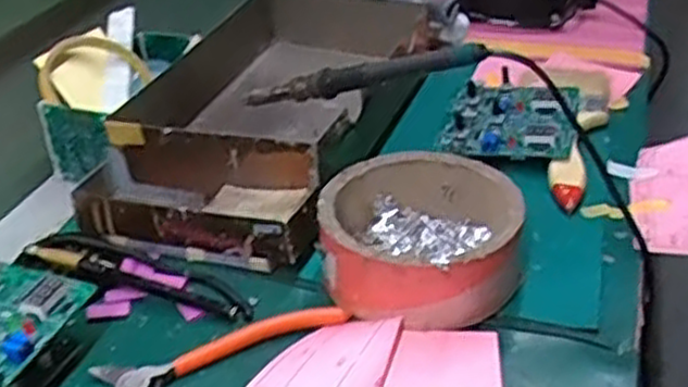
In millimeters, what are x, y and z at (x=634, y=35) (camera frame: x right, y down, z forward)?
(281, -153, 790)

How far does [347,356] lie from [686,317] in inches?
44.37

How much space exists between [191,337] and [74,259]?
10.1 centimetres

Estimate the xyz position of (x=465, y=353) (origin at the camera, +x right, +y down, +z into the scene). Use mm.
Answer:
(67, 88, 452)

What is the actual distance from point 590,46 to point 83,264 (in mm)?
533

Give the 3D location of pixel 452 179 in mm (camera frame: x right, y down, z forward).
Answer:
(72, -9, 543)

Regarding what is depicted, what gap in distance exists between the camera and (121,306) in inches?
20.10

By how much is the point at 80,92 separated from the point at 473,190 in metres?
0.306

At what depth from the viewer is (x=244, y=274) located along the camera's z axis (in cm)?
52.2

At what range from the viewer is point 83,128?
23.54 inches

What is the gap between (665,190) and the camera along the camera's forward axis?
22.67 inches

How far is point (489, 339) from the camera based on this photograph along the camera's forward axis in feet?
1.512

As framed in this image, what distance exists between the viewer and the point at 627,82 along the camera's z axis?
709 mm

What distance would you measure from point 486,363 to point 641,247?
0.156 metres

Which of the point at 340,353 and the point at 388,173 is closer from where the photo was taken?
the point at 340,353

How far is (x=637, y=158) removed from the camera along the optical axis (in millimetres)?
623

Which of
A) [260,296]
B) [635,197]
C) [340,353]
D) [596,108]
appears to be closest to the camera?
[340,353]

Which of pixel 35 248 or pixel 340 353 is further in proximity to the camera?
pixel 35 248

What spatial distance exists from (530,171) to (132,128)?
0.929 ft

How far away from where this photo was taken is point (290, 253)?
0.509 metres

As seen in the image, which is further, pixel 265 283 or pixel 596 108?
pixel 596 108

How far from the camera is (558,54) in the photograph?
0.753 meters

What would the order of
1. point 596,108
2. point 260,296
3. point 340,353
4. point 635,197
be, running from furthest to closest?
point 596,108, point 635,197, point 260,296, point 340,353
